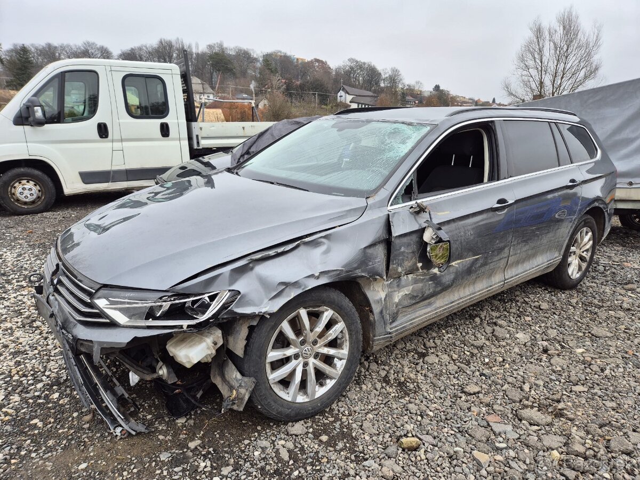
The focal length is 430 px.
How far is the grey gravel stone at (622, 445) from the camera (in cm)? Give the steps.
Endpoints: (608, 443), (633, 446)
Real size ≈ 13.6 cm
Apparent size = √((633 - 608)² + (446 - 443)²) = 25 px
Depth = focal length × real size / apparent size = 430 × 13.6 / 25 = 233.9 cm
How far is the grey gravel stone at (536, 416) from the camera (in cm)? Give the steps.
Endpoints: (517, 411), (549, 423)
Real size ≈ 20.9 cm
Apparent size = √((549 - 517)² + (423 - 411)²) = 34 px
Depth = focal length × real size / apparent size = 430 × 20.9 / 34 = 264.3 cm
